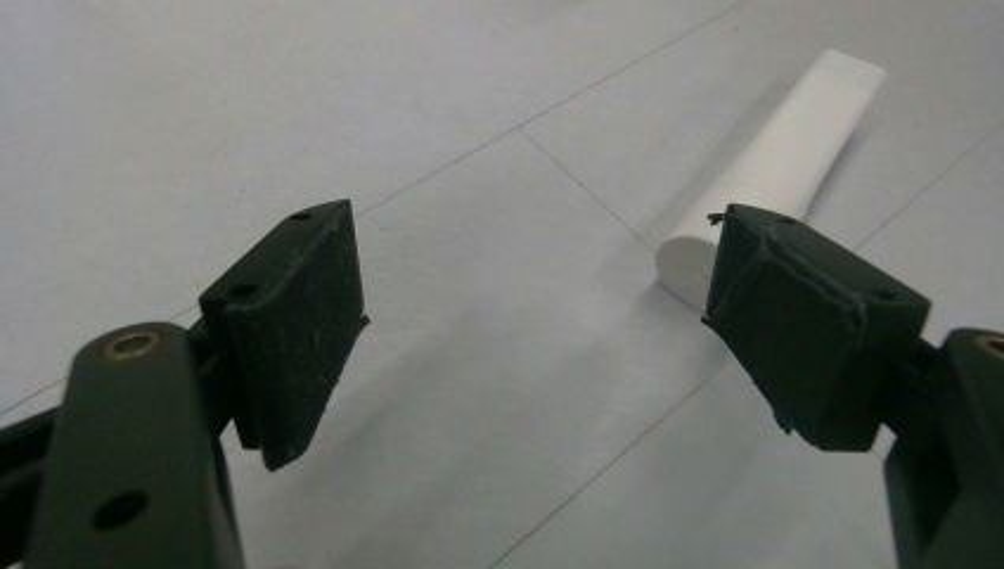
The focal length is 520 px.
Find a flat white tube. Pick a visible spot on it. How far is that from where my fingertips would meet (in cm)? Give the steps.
Where the fingertips would meet: pixel (524, 262), depth ~ 10.8 cm
Flat white tube: pixel (777, 167), depth ~ 12.6 cm
Forward = object depth - fingertip depth = 12.6 - 10.8 = 1.8 cm
Right of the fingertips ~ 6.3 cm
Down from the fingertips ~ -2.4 cm
Total distance = sqrt(forward**2 + right**2 + down**2) = sqrt(1.8**2 + 6.3**2 + (-2.4)**2) = 7.0 cm
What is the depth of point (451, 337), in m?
0.127
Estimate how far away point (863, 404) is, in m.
0.073
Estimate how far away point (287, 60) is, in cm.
18.2
